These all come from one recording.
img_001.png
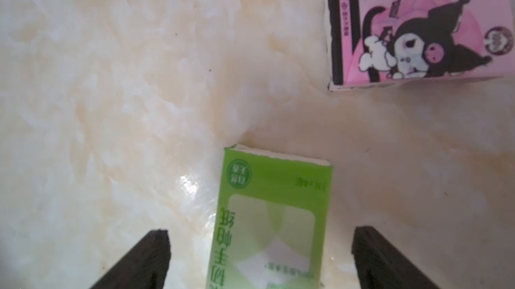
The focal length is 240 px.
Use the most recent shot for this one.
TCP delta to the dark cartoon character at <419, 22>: Right 6.9 cm, then up 7.5 cm, then forward 4.6 cm.
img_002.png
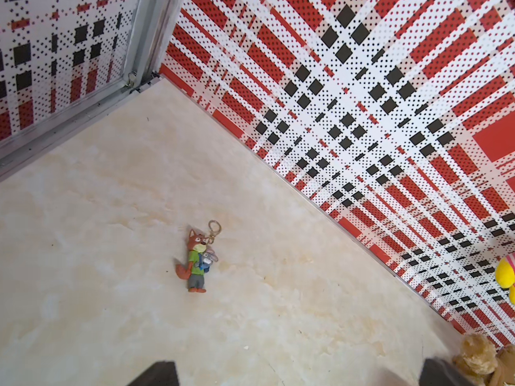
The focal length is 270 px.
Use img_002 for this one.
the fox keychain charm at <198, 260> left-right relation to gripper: Left.
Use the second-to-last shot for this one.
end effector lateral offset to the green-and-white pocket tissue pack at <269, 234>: Right 0.5 cm.
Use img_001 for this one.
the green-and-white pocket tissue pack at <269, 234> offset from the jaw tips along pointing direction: 0.8 cm.
